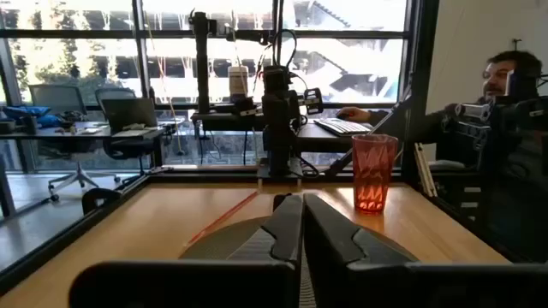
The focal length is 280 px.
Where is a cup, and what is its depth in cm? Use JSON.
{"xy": [373, 146], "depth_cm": 55.9}
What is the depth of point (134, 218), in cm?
58.4
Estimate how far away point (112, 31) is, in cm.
304.6
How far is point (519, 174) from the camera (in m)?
0.752
